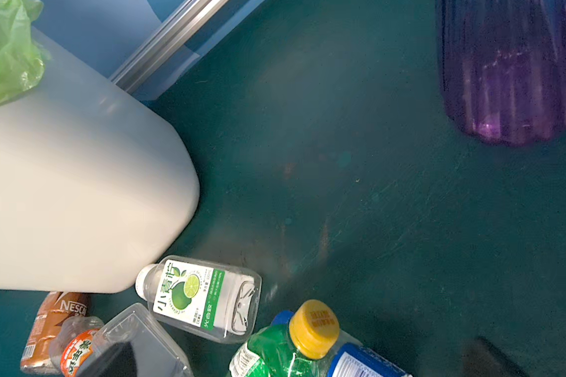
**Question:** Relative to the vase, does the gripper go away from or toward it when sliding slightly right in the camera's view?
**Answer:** toward

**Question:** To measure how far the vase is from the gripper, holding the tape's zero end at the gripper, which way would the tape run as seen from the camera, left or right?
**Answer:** right

